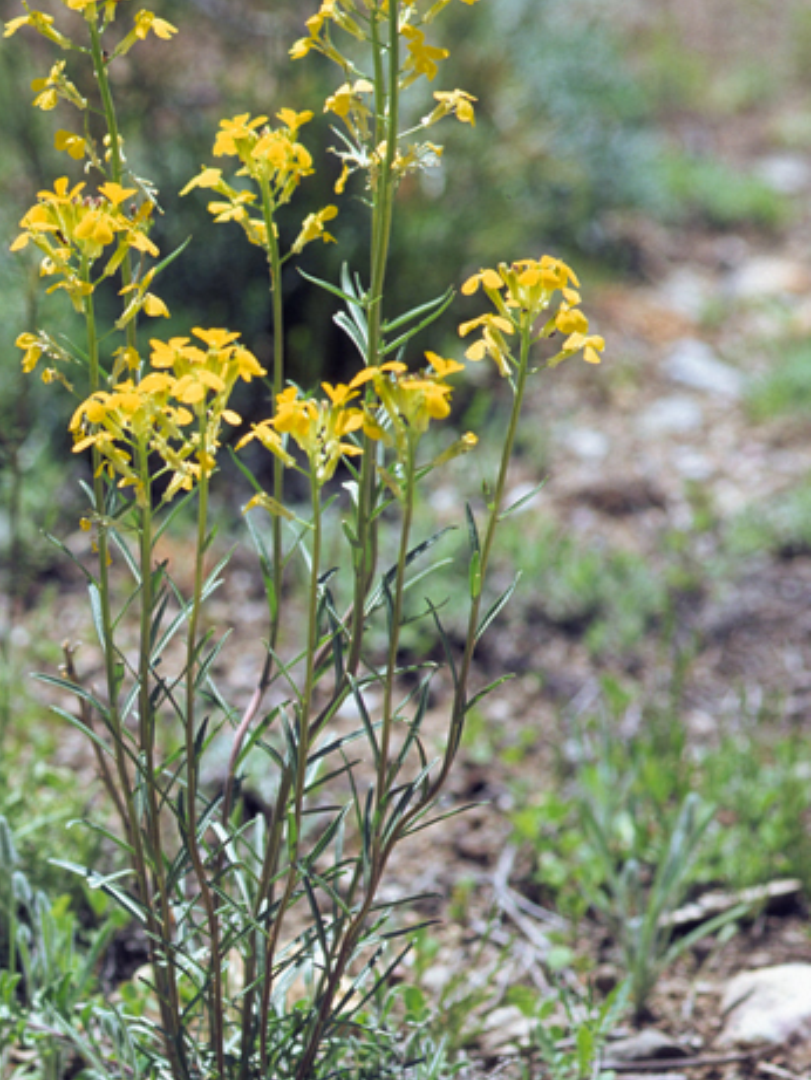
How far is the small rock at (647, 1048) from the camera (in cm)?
203.3
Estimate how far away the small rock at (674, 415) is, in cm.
397.3
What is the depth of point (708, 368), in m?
4.19
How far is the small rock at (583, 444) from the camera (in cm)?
383.0
